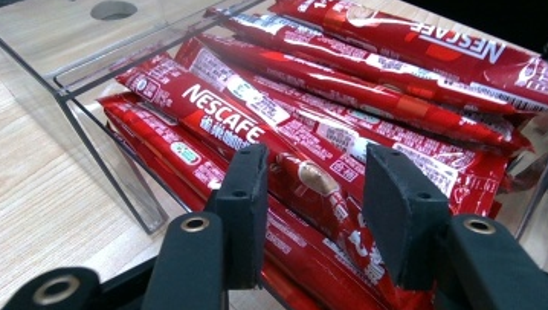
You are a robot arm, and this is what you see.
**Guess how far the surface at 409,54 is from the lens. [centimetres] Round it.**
15 centimetres.

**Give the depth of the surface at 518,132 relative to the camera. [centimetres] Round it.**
12 centimetres.

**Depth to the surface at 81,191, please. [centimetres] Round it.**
22 centimetres.

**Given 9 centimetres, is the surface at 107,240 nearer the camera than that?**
No.

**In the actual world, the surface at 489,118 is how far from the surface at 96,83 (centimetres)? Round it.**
16 centimetres.

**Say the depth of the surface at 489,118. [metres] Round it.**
0.14 metres.

